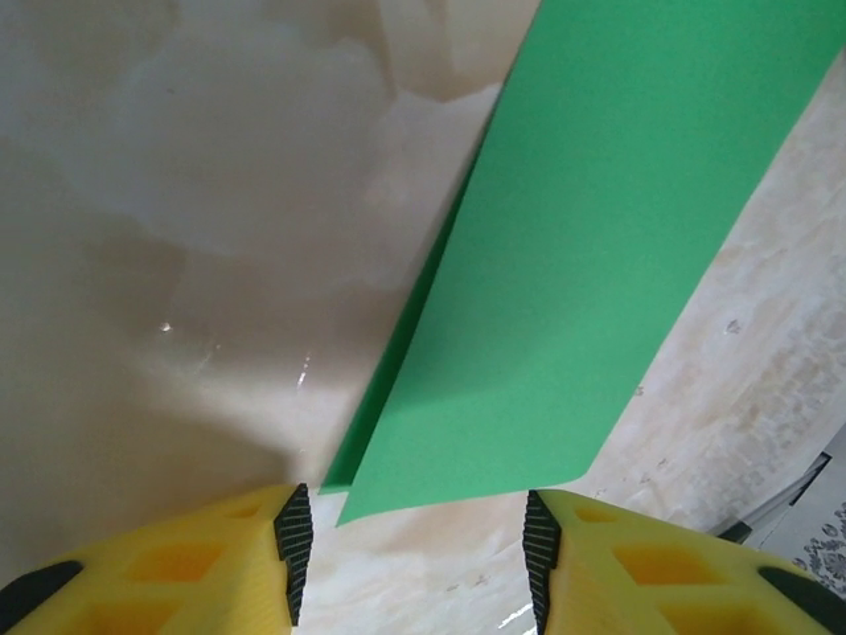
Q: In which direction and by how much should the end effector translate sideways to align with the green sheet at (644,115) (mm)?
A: 43 mm to the right
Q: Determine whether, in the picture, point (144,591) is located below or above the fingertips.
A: below
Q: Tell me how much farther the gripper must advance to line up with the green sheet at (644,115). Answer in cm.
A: 3.6 cm
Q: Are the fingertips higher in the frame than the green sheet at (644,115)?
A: no
